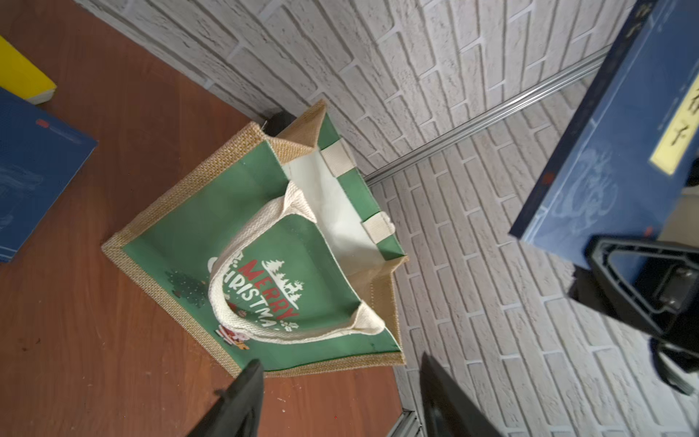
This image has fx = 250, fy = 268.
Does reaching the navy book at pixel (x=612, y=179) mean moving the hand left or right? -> right
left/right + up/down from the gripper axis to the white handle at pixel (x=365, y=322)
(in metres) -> 0.019 metres right / 0.089 metres down
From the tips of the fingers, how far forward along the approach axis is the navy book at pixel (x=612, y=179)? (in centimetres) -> 10.4 centimetres
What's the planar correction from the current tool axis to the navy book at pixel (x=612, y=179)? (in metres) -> 0.188 metres right / 0.036 metres up
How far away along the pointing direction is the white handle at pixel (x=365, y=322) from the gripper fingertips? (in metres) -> 0.099 metres
